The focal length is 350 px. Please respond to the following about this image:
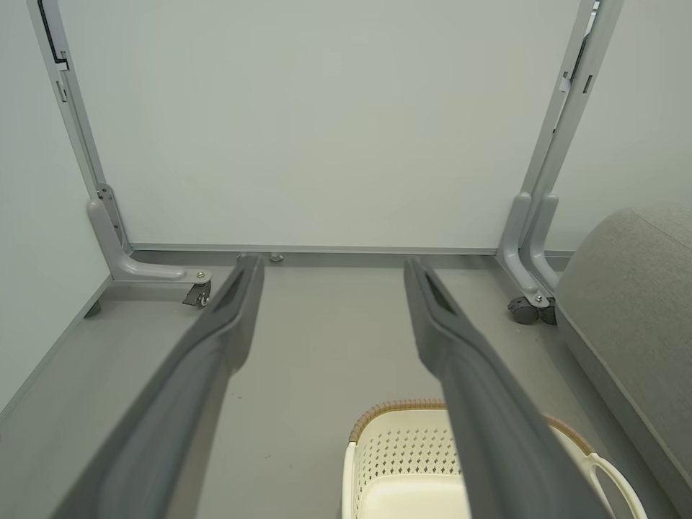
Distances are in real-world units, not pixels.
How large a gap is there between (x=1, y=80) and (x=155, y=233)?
17.29 inches

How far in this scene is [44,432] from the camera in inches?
21.07

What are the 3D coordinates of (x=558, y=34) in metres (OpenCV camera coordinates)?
(0.402, -0.425, 0.664)

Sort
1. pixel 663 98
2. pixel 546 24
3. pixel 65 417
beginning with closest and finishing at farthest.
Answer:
pixel 65 417
pixel 546 24
pixel 663 98

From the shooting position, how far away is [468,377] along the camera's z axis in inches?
2.95

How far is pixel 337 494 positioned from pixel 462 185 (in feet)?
2.16

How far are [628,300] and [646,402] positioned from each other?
0.474ft

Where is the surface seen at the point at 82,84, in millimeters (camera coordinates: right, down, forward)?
(-508, -339, 628)

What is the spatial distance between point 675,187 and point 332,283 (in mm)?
859

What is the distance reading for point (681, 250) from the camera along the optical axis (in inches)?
19.72

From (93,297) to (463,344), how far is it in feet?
2.60

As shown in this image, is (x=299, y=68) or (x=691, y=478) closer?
(x=691, y=478)

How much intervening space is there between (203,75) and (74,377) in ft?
2.03

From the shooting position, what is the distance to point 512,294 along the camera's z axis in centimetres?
87.7

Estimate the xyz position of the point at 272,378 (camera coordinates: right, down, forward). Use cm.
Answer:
(-13.6, 22.1, 65.9)

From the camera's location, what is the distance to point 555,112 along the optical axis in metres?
0.75

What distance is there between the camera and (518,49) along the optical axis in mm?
673

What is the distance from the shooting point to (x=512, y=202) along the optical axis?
85.9cm

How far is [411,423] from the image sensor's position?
1.571ft

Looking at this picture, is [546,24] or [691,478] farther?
[546,24]

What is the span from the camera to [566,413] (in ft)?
2.10

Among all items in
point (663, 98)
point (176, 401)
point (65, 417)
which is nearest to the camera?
point (176, 401)
